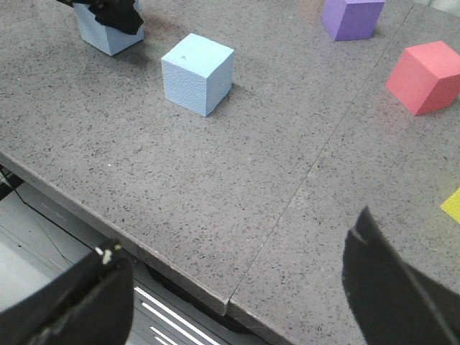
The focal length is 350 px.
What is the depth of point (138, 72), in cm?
46.4
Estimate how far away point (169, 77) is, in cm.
40.6
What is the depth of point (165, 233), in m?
0.33
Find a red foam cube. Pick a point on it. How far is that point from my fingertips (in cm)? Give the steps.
Where the fingertips would meet: at (236, 261), depth: about 11.7 cm
Red foam cube: at (424, 80), depth: about 42.4 cm
Ahead = object depth - fingertip depth = 42.4 - 11.7 = 30.7 cm
Right of the fingertips: about 23.0 cm
Down from the fingertips: about -13.1 cm
Distance = sqrt(ahead^2 + right^2 + down^2) = sqrt(30.7^2 + 23.0^2 + (-13.1)^2) = 40.5 cm
